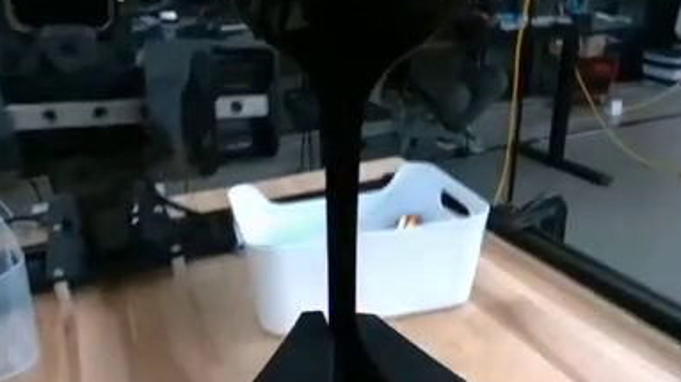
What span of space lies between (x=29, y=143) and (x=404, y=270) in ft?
0.936

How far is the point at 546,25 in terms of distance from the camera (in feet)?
8.747

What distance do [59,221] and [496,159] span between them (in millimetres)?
3092

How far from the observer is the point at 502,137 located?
3668 mm

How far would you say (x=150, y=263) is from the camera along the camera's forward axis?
1.732ft

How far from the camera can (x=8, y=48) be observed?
0.234 metres

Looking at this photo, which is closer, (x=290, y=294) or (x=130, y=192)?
(x=290, y=294)

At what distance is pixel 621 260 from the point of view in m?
2.275

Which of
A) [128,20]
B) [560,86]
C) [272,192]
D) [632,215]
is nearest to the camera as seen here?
[128,20]

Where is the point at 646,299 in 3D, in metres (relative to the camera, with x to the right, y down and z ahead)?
(0.236, 0.085, 0.461)

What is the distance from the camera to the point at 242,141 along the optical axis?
0.280 meters

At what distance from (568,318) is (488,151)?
3.187m

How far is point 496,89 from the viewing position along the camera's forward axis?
328.8cm

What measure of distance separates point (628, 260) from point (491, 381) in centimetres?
213.5

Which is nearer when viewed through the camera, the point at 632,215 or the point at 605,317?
the point at 605,317

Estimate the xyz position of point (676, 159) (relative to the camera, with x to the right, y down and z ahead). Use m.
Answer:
(1.851, -0.168, 3.361)

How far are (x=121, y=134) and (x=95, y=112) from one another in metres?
0.015

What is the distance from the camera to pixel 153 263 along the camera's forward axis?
0.530 meters

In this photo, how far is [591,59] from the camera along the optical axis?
424.3 cm

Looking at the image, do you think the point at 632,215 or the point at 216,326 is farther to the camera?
the point at 632,215

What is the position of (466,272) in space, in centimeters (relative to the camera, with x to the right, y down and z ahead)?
(9.9, 6.5, 46.3)

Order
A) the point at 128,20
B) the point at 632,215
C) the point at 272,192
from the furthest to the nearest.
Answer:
the point at 632,215 > the point at 272,192 > the point at 128,20

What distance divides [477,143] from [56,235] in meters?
3.275
